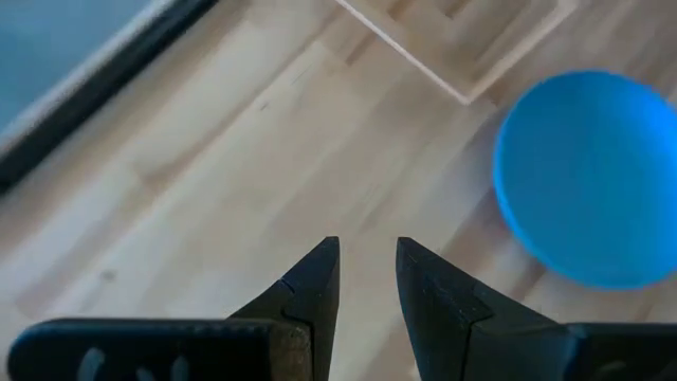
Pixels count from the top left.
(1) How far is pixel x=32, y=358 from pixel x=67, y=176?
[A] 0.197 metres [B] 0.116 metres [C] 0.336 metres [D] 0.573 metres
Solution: C
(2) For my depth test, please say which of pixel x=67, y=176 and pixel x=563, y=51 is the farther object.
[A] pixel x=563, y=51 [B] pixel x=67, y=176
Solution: A
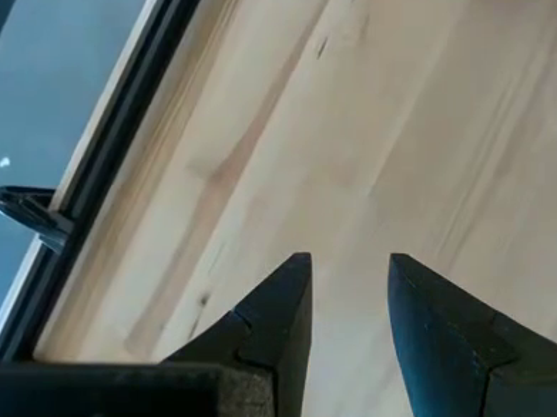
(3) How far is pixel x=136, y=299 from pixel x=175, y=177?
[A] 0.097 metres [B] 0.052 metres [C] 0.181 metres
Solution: A
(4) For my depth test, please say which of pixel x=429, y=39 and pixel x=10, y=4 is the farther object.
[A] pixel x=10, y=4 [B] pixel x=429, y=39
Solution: A
